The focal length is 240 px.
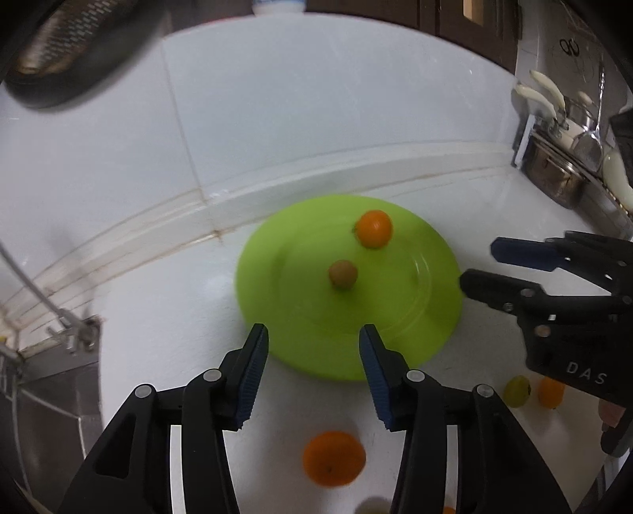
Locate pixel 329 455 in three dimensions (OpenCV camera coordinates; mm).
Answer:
(9, 110, 112)

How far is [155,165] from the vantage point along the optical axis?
7.92 inches

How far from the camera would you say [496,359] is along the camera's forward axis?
6.60 inches

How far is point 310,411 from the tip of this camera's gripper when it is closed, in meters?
0.077

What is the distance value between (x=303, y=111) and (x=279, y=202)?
0.116m

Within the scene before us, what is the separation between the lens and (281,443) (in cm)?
14.3

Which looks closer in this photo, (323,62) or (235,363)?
(235,363)

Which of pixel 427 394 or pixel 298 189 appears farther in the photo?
pixel 298 189

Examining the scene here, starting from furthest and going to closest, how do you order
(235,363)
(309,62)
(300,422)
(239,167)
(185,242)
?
(185,242) → (239,167) → (309,62) → (300,422) → (235,363)

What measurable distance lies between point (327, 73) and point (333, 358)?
28.1 cm

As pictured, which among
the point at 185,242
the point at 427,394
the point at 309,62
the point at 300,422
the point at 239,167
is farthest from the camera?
the point at 185,242

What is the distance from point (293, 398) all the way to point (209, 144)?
0.254m

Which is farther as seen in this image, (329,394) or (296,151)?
(296,151)

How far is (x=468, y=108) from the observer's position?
0.965ft

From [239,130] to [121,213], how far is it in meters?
0.169

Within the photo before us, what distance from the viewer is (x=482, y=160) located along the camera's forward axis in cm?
38.7

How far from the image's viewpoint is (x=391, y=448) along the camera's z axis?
0.135 metres

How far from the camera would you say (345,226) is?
27.2 centimetres

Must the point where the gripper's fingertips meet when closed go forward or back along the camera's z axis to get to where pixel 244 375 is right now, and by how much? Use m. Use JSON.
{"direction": "back", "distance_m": 0.049}

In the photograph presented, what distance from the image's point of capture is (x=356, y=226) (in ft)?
0.812

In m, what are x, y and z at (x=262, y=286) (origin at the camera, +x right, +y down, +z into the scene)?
(-0.046, 0.016, 0.215)

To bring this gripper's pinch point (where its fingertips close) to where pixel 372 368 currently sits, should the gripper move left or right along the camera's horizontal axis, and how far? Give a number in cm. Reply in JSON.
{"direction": "right", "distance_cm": 2.4}

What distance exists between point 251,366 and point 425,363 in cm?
15.2

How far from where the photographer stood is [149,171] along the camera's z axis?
20.2 cm

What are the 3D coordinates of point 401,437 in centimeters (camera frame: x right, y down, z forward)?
(6.5, 12.5, 14.0)

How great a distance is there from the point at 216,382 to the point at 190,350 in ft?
0.472

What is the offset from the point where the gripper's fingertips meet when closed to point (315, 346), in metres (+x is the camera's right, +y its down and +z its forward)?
(0.001, 0.025, 0.049)
